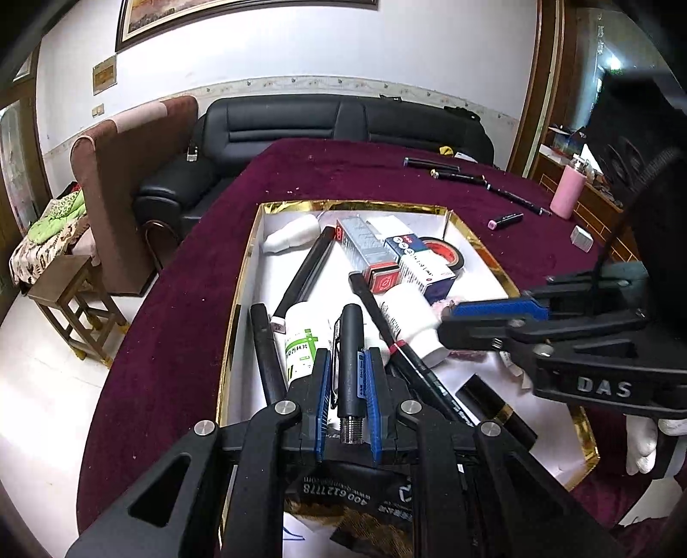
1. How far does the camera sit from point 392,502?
Its depth is about 8.1 centimeters.
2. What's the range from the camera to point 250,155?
Maybe 121.9 centimeters.
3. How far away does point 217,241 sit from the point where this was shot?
26.4 centimeters or so.
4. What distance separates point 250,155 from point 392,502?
149.3 centimeters or so.
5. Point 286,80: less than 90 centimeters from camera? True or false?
false
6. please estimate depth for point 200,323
Depth: 18.3 centimeters.
